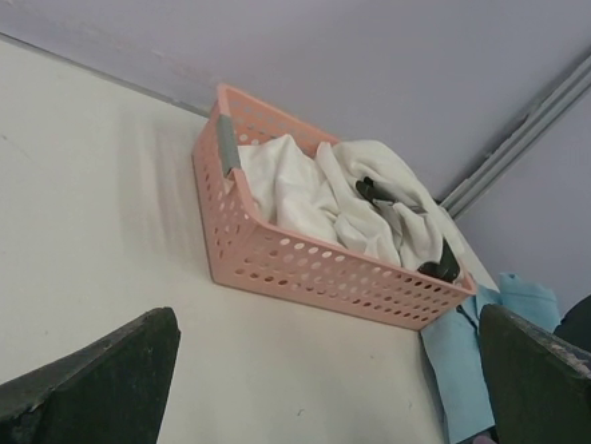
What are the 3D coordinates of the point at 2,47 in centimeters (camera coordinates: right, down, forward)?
(-27.3, -16.2, 51.3)

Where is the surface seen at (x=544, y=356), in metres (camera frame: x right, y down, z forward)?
(0.049, 0.027, 0.098)

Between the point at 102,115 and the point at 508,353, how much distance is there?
0.49m

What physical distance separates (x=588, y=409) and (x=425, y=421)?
0.43 m

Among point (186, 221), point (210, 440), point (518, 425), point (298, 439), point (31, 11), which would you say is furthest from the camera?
point (31, 11)

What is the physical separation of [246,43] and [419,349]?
40.9cm

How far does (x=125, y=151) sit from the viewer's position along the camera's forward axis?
50.6cm

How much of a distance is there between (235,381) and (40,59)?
37.6cm

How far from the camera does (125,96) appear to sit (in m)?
0.57

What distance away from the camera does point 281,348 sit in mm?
437

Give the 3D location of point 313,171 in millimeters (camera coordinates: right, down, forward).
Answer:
(20, -53, 559)

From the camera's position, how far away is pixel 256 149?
538 mm

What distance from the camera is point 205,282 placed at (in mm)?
442

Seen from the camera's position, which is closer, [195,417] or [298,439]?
[195,417]

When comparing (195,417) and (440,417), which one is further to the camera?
(440,417)

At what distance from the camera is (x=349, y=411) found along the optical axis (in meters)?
0.43

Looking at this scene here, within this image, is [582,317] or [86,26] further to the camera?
[86,26]

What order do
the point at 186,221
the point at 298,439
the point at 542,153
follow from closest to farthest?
the point at 298,439
the point at 186,221
the point at 542,153

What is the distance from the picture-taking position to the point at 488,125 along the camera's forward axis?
2.884 ft

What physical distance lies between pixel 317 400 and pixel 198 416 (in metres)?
0.11

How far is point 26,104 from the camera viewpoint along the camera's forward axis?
474 mm

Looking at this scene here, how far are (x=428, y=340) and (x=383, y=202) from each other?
0.16 m

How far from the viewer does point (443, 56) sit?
2.436 feet
